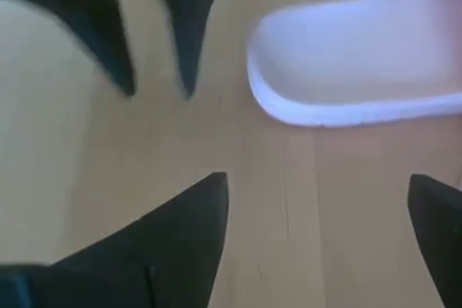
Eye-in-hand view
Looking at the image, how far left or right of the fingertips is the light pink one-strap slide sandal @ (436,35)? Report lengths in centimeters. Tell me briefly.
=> Best guess: 9.0 centimetres right.
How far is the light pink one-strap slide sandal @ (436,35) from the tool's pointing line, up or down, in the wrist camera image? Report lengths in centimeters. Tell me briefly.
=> That's 3.2 centimetres up, gripper frame.
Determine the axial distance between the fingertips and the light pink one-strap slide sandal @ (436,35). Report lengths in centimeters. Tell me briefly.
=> 15.9 centimetres forward.
